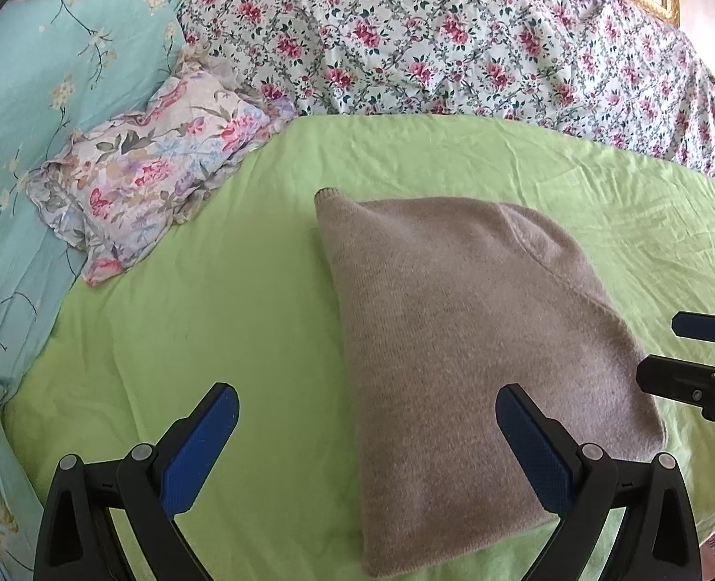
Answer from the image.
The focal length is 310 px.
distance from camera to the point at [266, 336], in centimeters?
Approx. 26.0 cm
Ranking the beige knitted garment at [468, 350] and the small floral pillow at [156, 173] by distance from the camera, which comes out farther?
The small floral pillow
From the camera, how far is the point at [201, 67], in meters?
Approx. 0.426 m
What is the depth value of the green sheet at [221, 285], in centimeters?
Approx. 30.5 cm
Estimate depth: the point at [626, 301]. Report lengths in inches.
Approx. 10.1 in
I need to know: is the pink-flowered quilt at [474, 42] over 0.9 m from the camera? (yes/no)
No
